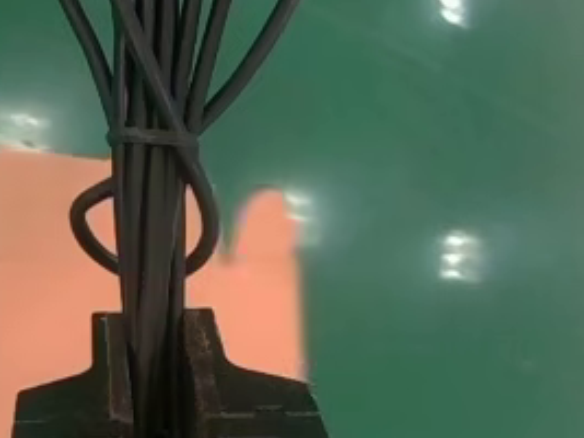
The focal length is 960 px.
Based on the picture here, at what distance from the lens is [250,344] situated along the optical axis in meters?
0.457

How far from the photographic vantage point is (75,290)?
390mm

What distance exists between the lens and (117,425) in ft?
0.401

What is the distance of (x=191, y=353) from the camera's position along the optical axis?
14.2cm

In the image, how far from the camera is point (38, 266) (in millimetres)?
378
